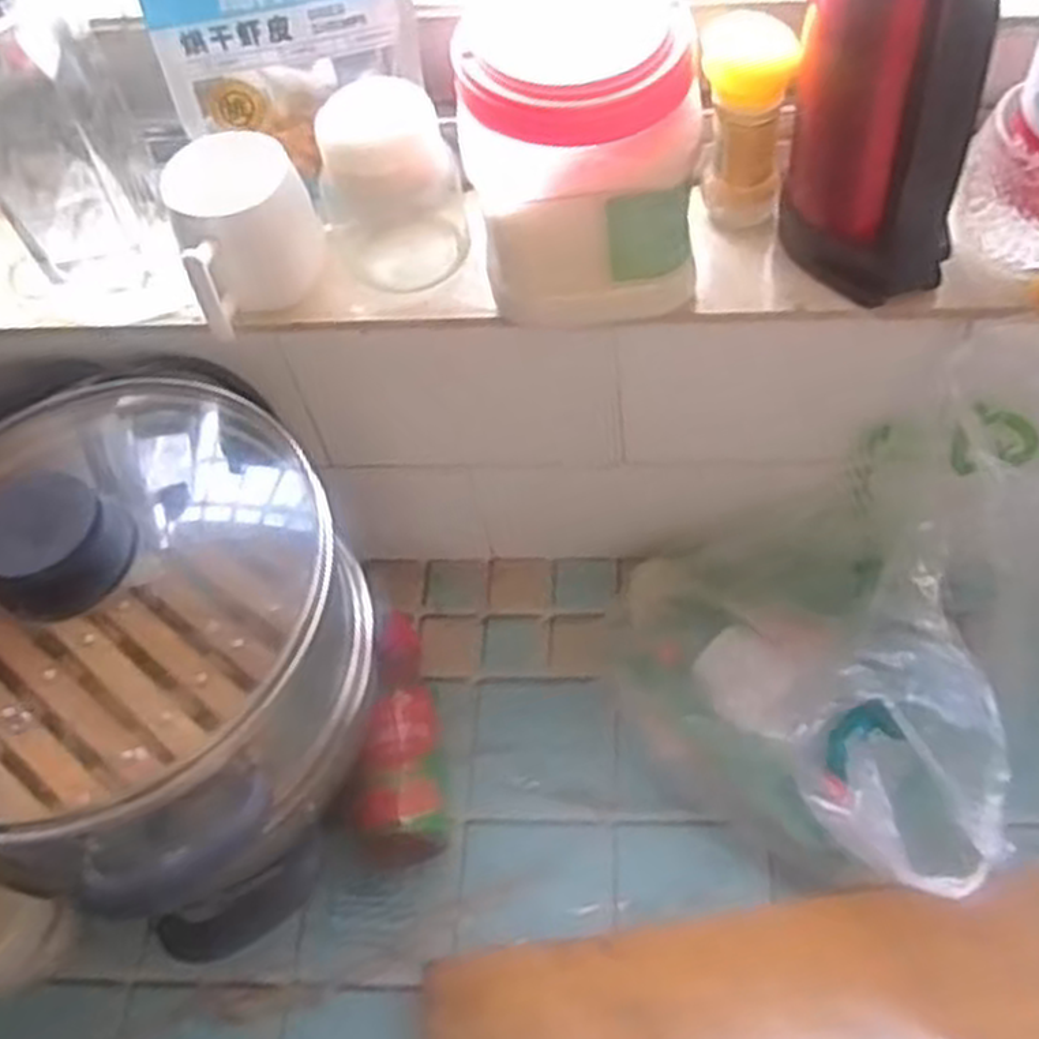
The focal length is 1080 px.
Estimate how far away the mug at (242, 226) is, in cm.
59.5
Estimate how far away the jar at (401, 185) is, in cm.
60.9
